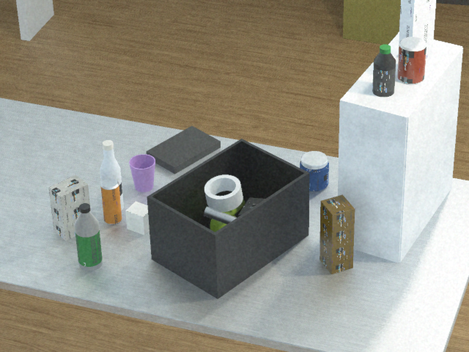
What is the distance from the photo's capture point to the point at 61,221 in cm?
402.9

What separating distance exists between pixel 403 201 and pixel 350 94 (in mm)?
329

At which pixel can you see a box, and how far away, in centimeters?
(67, 204), 399.9 centimeters

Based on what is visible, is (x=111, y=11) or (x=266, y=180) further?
(x=111, y=11)

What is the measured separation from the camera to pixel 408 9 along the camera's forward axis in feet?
12.490

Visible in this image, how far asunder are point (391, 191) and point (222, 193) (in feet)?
1.768

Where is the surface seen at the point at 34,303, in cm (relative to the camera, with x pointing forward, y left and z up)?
(527.7, 75.2, -47.7)

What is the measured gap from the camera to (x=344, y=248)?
3.872m

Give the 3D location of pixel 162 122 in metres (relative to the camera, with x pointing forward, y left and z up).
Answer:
(6.264, 0.321, 0.237)

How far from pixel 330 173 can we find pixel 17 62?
281.1 centimetres

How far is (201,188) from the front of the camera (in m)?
4.009

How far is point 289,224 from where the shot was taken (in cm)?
395.2

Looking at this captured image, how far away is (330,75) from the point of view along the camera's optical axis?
6.556m

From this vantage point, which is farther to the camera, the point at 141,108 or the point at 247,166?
the point at 141,108

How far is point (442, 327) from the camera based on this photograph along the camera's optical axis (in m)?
3.718

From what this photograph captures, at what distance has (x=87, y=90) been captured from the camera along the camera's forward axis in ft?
21.328

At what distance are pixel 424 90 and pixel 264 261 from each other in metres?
0.653

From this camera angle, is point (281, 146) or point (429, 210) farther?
point (281, 146)
